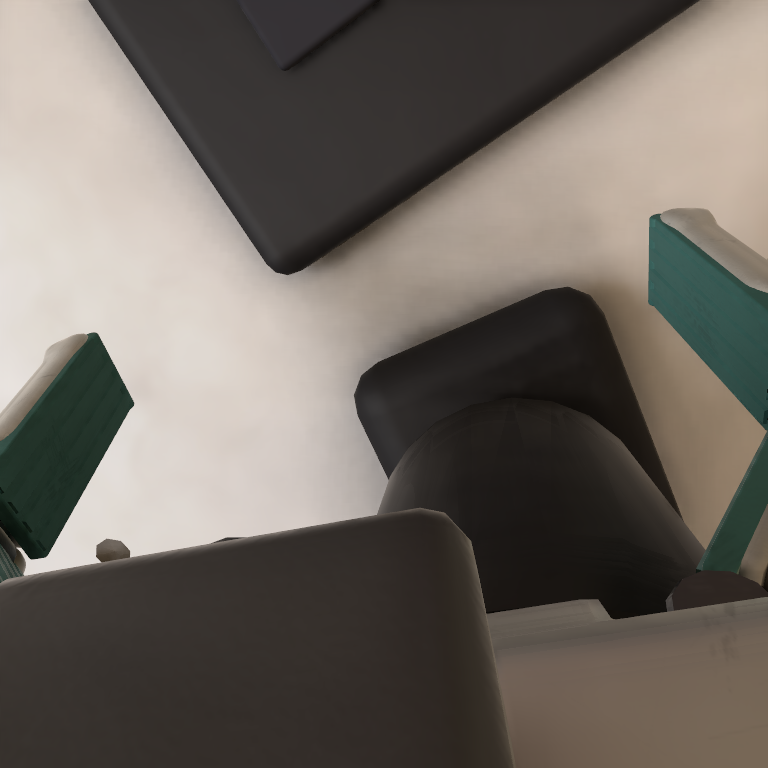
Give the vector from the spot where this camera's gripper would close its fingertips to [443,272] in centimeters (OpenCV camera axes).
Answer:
(2.4, -2.1, 5.5)

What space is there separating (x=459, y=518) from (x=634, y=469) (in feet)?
0.210

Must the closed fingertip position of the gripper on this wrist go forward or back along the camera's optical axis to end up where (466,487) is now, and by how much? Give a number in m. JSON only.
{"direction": "back", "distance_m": 0.030}

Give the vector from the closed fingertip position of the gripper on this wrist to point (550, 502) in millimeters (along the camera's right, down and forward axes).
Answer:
(36, 42, -45)

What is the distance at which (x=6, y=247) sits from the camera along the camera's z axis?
9.41 inches

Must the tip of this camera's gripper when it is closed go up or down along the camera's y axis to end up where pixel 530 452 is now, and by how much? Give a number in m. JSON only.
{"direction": "down", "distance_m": 0.035}

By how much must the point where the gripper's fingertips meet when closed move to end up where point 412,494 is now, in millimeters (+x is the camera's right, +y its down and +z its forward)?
(10, 46, -12)

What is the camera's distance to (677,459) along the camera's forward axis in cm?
23.7

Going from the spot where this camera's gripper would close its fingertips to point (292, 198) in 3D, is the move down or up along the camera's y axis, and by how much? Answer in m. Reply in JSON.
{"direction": "up", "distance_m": 0.040}

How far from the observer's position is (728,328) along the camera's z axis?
128 mm

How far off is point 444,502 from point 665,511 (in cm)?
5.0

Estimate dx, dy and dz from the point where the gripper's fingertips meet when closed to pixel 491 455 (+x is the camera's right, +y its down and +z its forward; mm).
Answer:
(30, 36, -14)

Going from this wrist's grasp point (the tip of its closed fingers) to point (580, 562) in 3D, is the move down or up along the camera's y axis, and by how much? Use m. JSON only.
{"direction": "down", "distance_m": 0.048}

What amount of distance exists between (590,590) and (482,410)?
0.323ft

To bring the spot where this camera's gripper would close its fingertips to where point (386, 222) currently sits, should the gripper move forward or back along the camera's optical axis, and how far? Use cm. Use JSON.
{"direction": "forward", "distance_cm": 5.3}

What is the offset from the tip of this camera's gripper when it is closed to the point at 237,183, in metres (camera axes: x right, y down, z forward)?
(-0.043, -0.045, 0.032)

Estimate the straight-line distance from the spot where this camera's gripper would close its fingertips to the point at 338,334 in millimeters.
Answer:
66

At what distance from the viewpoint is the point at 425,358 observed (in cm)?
21.1

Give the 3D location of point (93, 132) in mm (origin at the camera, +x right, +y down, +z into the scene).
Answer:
(-102, -88, 226)

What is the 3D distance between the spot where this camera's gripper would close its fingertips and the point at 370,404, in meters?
0.049
